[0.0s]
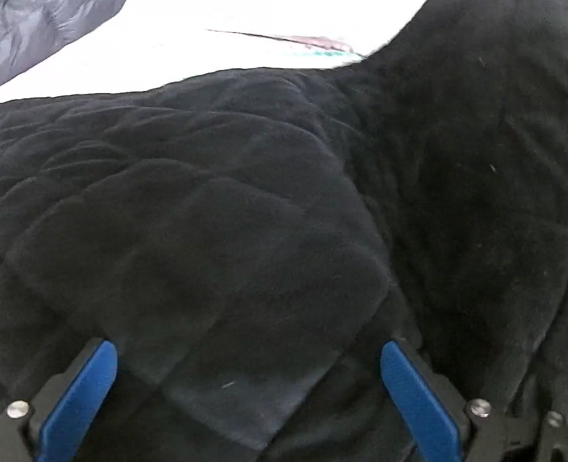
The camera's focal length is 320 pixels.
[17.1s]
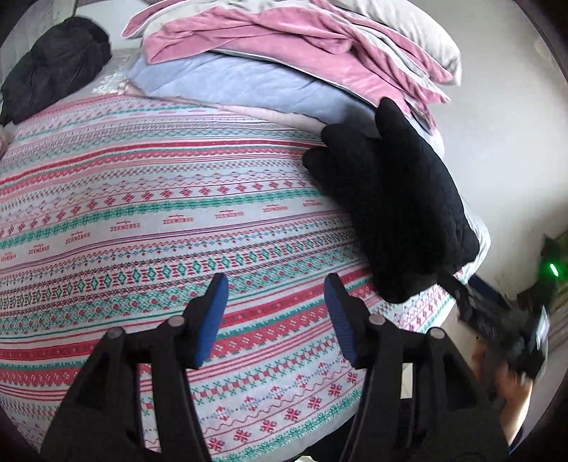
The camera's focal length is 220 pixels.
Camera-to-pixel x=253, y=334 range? approximately 7.8 inches
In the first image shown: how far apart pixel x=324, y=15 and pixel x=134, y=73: approximately 10.3 inches
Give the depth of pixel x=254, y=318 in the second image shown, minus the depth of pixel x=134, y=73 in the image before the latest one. -4.8 inches
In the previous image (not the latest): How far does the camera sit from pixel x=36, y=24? approximately 11.4 inches
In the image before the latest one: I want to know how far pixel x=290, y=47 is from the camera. approximately 15.5 inches
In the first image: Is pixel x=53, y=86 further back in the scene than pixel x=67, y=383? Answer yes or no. yes
